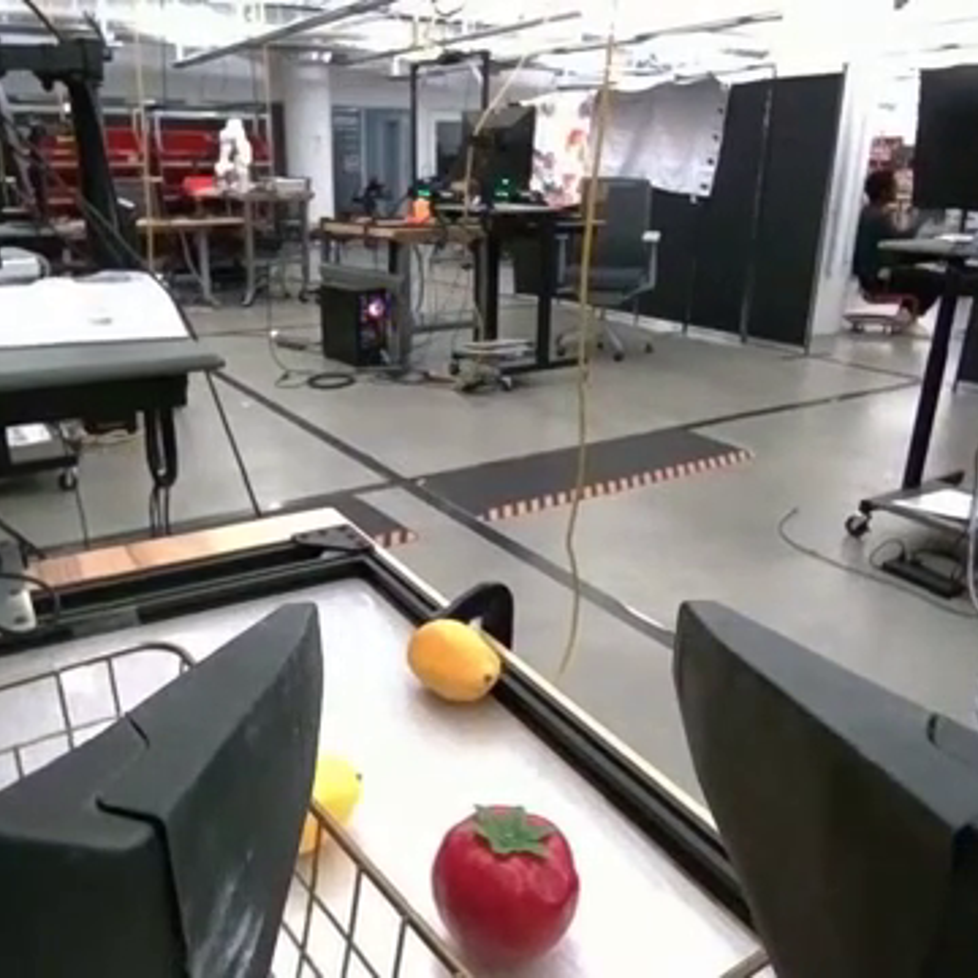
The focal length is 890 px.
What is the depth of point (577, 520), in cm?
319.5
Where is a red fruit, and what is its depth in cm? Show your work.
Location: (506, 884)
Opposite edges: (433, 886), (577, 886)
Apparent span = 577 - 433 = 144 px
True span ≈ 6.7 cm
Depth = focal length × true span / apparent span = 890 × 6.7 / 144 = 41.4 cm
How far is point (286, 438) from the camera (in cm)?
416.8
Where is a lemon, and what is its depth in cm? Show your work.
Location: (452, 656)
Opposite edges: (420, 628), (485, 693)
Apparent span = √((485 - 420)² + (693 - 628)²) = 92 px
True span ≈ 6.5 cm
Depth = focal length × true span / apparent span = 890 × 6.5 / 92 = 62.9 cm
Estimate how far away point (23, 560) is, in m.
0.813
